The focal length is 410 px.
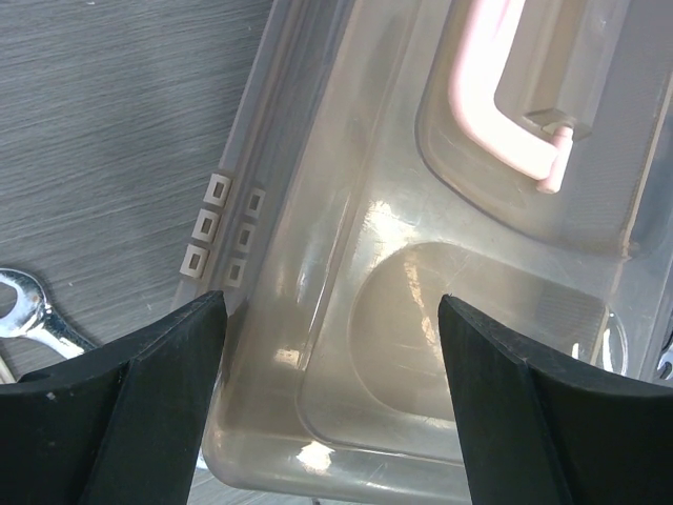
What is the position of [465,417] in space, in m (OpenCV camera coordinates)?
(0.037, 0.046, 0.117)

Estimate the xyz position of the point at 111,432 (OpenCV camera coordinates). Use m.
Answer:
(-0.040, 0.032, 0.073)

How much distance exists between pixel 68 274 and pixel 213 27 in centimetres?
21.3

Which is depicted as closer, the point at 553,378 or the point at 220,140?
the point at 553,378

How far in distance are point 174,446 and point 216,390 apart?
0.04 m

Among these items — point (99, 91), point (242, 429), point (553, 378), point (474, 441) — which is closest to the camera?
point (553, 378)

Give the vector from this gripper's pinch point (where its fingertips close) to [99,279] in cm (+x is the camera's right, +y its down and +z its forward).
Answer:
(-17.3, 0.1, 15.1)

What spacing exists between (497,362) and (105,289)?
29.5 centimetres

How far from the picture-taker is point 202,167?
0.32 meters

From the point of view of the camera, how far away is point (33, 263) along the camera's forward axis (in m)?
0.29

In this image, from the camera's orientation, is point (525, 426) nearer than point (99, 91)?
Yes

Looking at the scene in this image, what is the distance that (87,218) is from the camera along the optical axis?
29.6cm

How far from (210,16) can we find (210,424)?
30.0 centimetres

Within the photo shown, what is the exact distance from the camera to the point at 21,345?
0.29 meters

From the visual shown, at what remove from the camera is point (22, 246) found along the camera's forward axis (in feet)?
0.93

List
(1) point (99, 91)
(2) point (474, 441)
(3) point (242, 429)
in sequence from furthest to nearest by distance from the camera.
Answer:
(1) point (99, 91) → (3) point (242, 429) → (2) point (474, 441)

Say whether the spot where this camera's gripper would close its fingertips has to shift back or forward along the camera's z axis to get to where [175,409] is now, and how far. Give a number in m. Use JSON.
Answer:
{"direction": "back", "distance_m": 0.048}

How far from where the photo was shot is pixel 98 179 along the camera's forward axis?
296 millimetres

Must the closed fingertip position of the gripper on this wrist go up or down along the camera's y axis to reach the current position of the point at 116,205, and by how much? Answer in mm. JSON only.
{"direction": "up", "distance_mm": 53}

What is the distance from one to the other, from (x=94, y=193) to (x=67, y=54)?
0.318ft

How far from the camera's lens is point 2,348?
11.21 inches

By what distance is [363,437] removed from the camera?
0.15 metres

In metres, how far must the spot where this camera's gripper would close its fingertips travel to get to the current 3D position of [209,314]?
0.04

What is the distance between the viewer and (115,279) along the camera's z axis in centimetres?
30.4

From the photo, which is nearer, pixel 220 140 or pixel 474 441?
pixel 474 441

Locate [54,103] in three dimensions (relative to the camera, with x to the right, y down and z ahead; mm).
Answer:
(-197, -105, 284)

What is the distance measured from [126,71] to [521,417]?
1.085 feet
